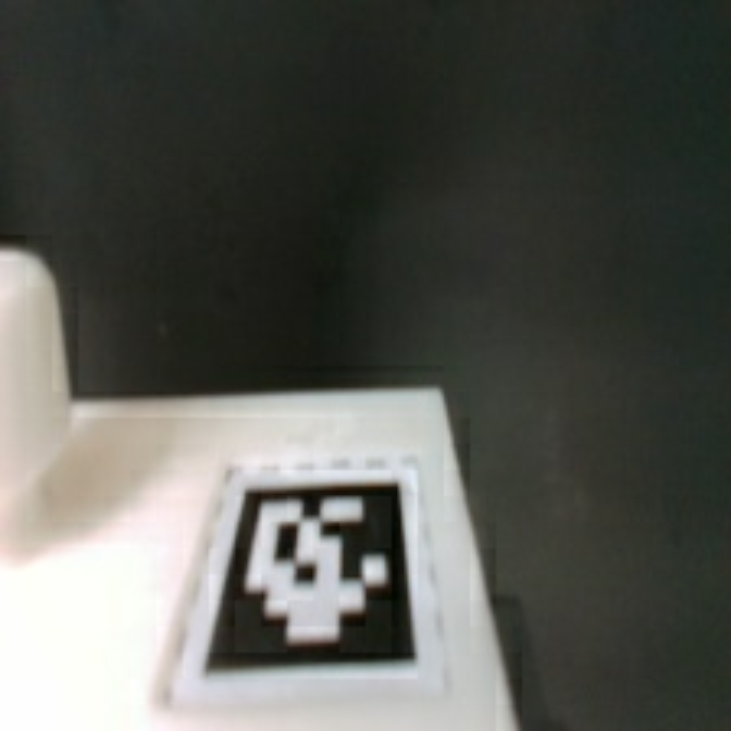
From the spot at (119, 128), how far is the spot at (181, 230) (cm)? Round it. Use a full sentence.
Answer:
The Euclidean distance from the spot at (119, 128) to the spot at (181, 230) measures 2 centimetres.
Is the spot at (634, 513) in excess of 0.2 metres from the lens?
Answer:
No
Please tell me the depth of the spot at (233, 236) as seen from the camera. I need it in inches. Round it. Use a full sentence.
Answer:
The spot at (233, 236) sits 5 inches from the camera.
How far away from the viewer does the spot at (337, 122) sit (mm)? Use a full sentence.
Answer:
From the viewpoint of this photo, the spot at (337, 122) is 114 millimetres away.
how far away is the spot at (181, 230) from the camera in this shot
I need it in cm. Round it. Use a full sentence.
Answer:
The estimated depth of the spot at (181, 230) from the camera is 12 centimetres.
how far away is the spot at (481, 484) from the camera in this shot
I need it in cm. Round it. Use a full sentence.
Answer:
The spot at (481, 484) appears at a camera distance of 14 centimetres.
